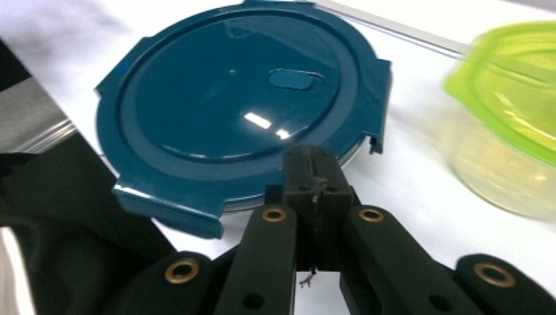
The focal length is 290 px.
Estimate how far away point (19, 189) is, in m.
0.29
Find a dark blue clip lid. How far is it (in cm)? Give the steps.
Position in the image: (239, 112)
Edge pixels: (117, 171), (366, 41)
Span in the image = sqrt((366 - 117)^2 + (171 - 41)^2) = 281 px
True span: about 14.1 cm
Depth = focal length * true span / span in the image = 290 * 14.1 / 281 = 14.6 cm
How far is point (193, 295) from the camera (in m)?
0.05
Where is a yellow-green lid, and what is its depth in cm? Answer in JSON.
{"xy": [512, 124], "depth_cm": 12.4}
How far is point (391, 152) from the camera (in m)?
0.19
